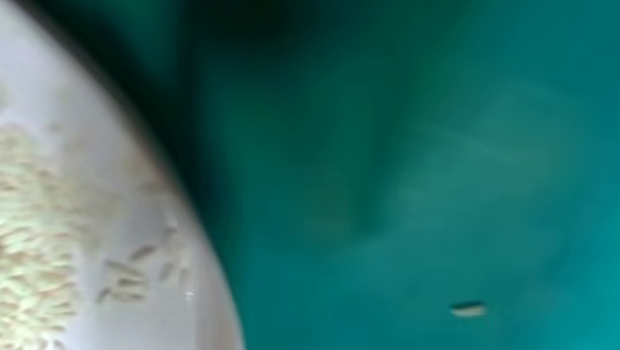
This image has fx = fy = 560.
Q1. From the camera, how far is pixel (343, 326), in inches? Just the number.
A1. 5.0

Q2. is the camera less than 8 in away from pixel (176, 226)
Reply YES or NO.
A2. YES.

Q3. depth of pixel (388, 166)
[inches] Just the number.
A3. 4.2

